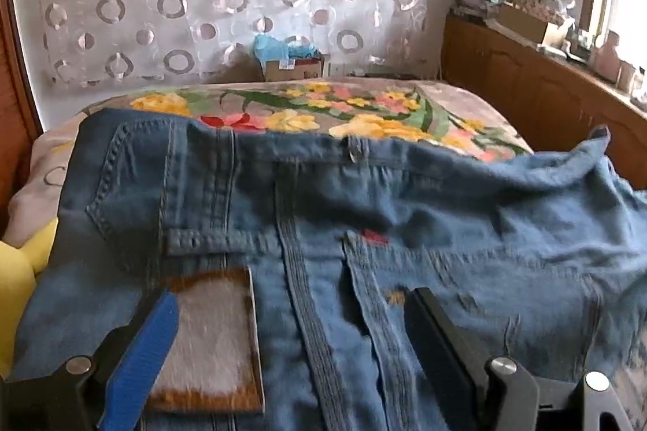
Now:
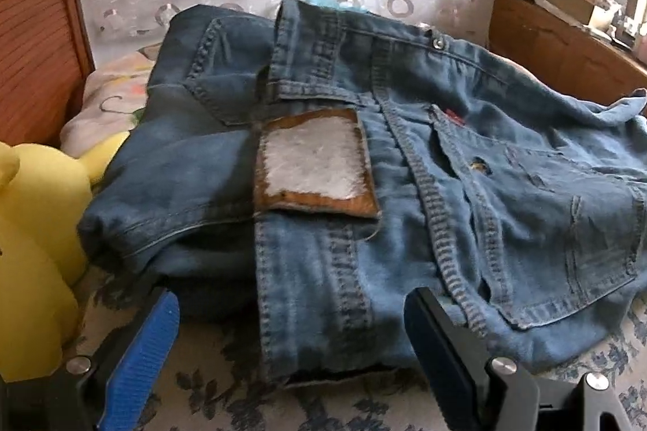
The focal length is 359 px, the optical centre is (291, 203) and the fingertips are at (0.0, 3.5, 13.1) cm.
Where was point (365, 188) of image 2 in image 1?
[251, 375]
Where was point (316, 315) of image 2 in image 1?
out of view
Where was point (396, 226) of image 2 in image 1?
[284, 413]
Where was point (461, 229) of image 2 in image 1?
[361, 402]
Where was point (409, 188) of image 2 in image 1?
[300, 368]
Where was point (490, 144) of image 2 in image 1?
[417, 260]
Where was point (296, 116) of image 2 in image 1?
[186, 278]
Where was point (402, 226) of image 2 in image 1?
[291, 412]
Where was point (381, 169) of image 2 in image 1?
[271, 348]
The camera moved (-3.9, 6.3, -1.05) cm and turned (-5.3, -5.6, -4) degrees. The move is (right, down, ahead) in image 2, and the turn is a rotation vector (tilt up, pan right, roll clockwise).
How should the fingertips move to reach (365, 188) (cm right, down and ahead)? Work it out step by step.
Same point in image 1: (251, 375)
Lens distortion: too large to triangulate
Estimated depth ≈ 15.0 cm
Right of the camera = (x − centre x) × depth ÷ focal length = (365 − 291) × 15.0 ÷ 359 = 3.1 cm
Down from the camera = (y − centre y) × depth ÷ focal length = (188 − 203) × 15.0 ÷ 359 = -0.6 cm
Offset = (right, down, depth) − fingertips = (3.1, -0.6, 15.0) − (0.0, 3.5, 13.1) = (3.1, -4.1, 1.9) cm
Would closing now pinch that exact spot? no
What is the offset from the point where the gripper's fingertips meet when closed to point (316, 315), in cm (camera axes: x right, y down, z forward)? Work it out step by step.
Same point in image 1: out of view, so can't triangulate
Estimated depth ≈ 11.9 cm
Right of the camera ≈ 0.9 cm
Down from the camera ≈ 3.9 cm
Offset = (right, down, depth) − fingertips = (0.9, 3.9, 11.9) − (0.0, 3.5, 13.1) = (0.9, 0.4, -1.2) cm
Would closing now pinch that exact spot? yes
